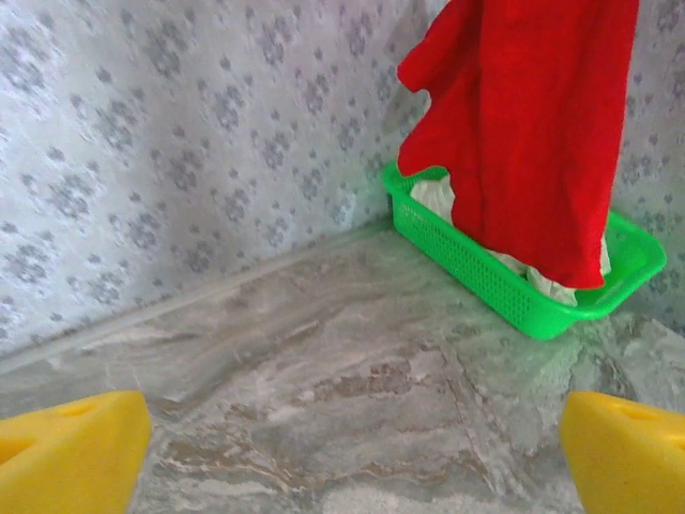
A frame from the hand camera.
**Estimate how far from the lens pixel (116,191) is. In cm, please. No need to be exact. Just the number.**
44

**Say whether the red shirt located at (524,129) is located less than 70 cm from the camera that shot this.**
yes

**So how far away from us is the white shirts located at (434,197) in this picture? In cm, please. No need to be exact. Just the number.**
59

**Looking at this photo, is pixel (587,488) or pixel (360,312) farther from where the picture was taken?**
pixel (360,312)

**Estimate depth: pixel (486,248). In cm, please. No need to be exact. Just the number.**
52

